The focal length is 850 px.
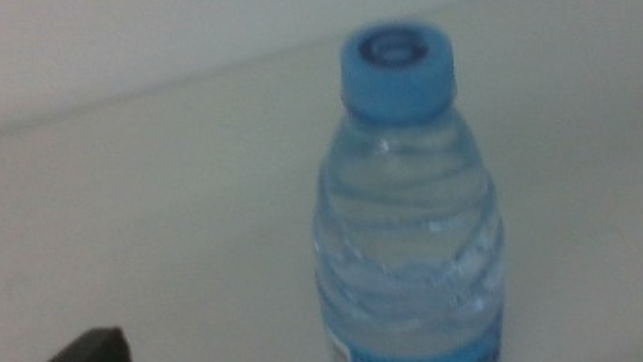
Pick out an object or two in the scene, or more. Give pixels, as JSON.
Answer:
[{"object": "bottle", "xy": [409, 246]}]

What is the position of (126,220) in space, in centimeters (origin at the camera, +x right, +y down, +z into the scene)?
(-10.0, 2.0, 44.6)

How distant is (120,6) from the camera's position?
49.1 centimetres

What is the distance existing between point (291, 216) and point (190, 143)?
0.091m

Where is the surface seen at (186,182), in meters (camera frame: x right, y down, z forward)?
(-0.073, 0.001, 0.464)

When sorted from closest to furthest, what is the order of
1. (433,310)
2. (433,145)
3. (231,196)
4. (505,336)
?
(433,145) < (433,310) < (505,336) < (231,196)

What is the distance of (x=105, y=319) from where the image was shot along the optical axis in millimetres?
395

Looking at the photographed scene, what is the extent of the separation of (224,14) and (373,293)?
285 millimetres

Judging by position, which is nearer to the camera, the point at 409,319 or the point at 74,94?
the point at 409,319

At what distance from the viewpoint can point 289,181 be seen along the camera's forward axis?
45.6cm

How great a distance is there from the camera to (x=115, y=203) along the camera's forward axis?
458mm

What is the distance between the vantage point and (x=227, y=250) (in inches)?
16.59

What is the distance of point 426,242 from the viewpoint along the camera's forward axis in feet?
0.854

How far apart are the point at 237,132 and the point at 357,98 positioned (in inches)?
10.16

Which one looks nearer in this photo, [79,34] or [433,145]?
[433,145]

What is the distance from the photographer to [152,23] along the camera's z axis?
1.650ft

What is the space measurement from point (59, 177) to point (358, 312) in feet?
0.834

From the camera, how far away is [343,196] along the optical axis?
0.879ft
